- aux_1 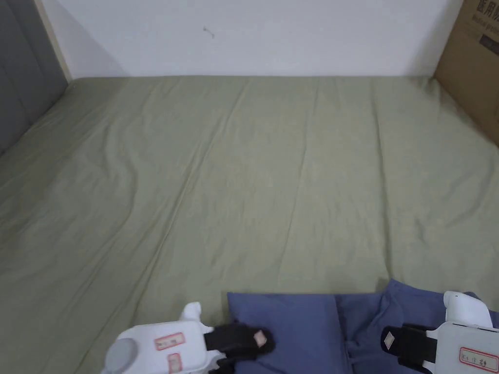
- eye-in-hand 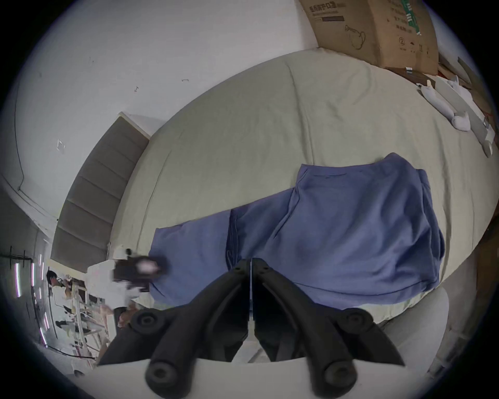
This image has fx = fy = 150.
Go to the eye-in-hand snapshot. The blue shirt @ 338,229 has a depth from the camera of 15.3cm.
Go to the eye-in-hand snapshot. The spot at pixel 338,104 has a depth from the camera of 24.0cm.
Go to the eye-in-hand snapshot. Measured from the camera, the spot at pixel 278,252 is 17.4cm away.
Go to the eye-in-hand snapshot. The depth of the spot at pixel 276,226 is 19.0cm.
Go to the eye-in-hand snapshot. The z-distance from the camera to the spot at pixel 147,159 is 68.7cm.
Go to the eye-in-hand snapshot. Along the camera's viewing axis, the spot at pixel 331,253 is 14.3cm out.
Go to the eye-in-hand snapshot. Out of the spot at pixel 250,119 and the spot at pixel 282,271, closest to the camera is the spot at pixel 282,271.
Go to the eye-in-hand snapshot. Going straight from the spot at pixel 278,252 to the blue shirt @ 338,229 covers 7.8cm.
